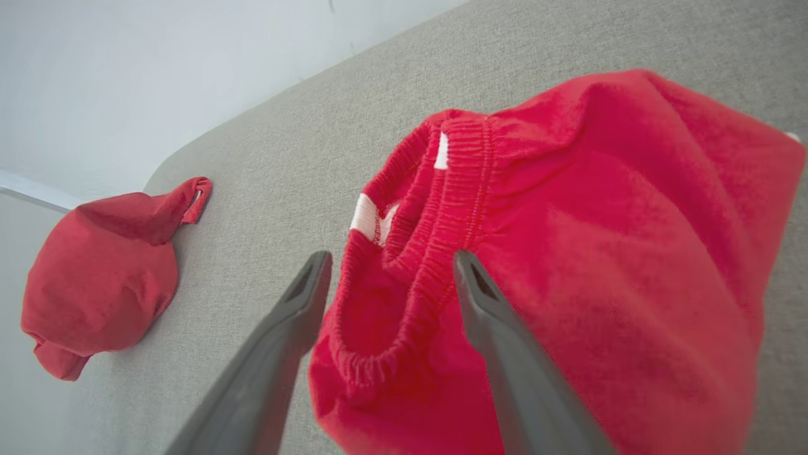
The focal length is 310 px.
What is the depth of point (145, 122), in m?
0.589
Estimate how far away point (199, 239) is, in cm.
30.6
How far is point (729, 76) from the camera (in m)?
0.138
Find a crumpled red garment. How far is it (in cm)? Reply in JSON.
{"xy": [100, 278], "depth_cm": 25.4}
